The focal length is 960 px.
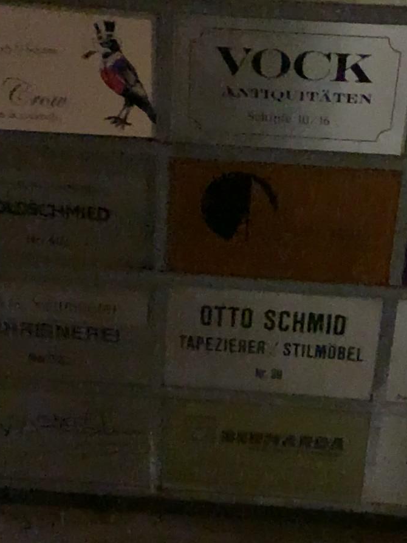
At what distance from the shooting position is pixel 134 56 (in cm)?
133

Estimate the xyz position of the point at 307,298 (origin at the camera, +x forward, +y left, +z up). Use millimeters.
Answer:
(1453, -157, -41)

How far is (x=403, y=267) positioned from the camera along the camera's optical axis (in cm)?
142

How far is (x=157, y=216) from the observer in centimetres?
142

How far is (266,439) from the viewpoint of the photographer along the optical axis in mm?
1572

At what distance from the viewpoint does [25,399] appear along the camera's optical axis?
158 centimetres

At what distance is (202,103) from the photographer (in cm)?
135

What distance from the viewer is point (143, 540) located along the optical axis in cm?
164

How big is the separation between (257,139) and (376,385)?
0.44 m

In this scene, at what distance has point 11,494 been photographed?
5.58 feet

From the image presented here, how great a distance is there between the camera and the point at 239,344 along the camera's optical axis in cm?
150

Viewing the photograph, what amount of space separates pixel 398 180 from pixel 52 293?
21.8 inches

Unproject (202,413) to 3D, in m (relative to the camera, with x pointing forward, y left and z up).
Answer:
(1.56, 0.00, -0.23)

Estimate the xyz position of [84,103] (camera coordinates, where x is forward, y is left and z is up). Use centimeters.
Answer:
(136, 17, 24)
